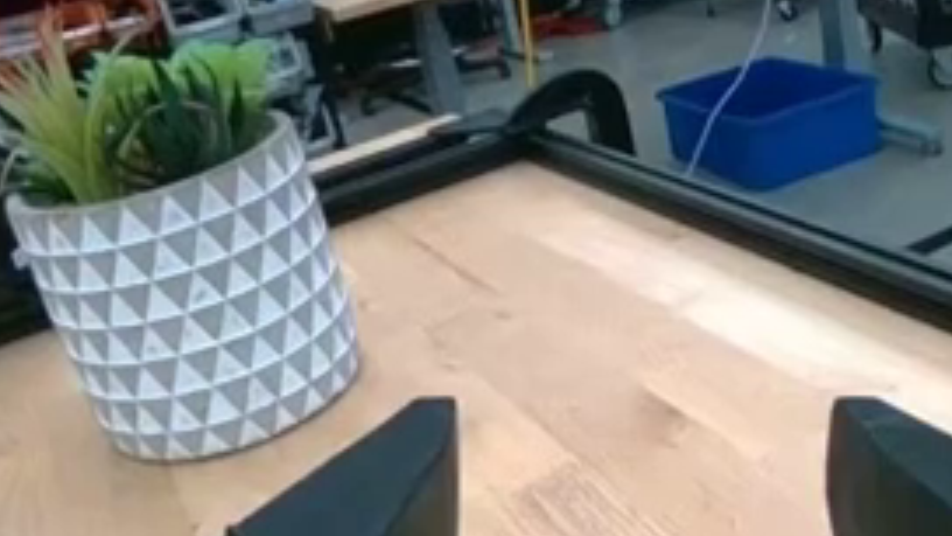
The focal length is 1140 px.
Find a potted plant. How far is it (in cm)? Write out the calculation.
Pixel: (169, 229)
Edge pixels: (115, 55), (239, 446)
Apparent size = √((239 - 115)² + (446 - 55)²) = 410 px
Real size ≈ 17.6 cm
Distance from the camera = focal length · real size / apparent size = 1140 · 17.6 / 410 = 48.9 cm
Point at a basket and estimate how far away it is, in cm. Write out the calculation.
Pixel: (792, 131)
Edge pixels: (674, 149), (874, 94)
Apparent size = √((874 - 674)² + (149 - 94)²) = 207 px
Real size ≈ 51.6 cm
Distance from the camera = focal length · real size / apparent size = 1140 · 51.6 / 207 = 284.2 cm
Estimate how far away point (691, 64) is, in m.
3.507
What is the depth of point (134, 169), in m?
0.470
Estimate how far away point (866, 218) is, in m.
2.511
